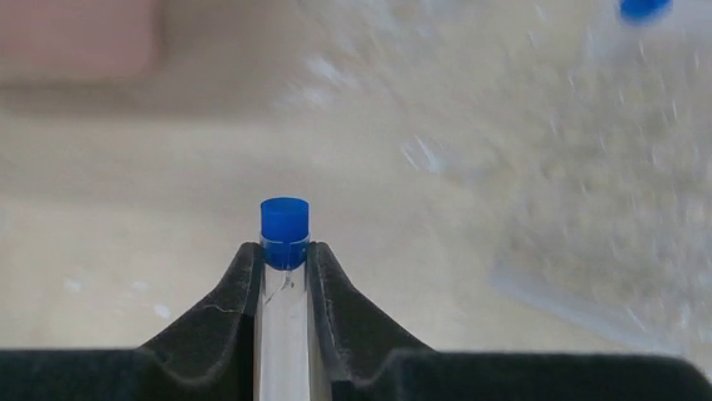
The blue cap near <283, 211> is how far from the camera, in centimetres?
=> 13.7 centimetres.
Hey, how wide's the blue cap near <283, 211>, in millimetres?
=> Approximately 12 millimetres.
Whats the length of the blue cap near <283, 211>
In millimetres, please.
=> 19 millimetres or so.
